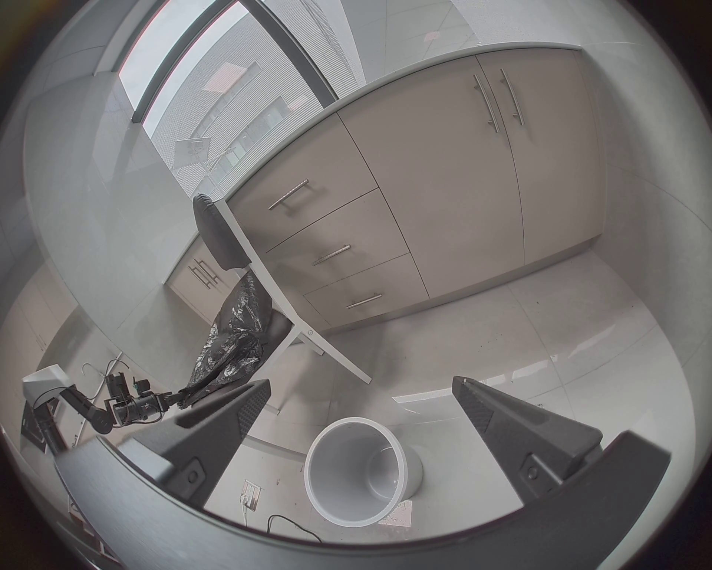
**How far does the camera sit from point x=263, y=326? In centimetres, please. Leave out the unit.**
44

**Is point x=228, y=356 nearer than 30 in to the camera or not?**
Yes.

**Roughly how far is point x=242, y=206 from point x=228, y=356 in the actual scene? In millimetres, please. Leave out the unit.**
449

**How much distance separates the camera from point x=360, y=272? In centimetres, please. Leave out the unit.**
66

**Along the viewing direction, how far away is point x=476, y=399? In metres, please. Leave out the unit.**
0.07

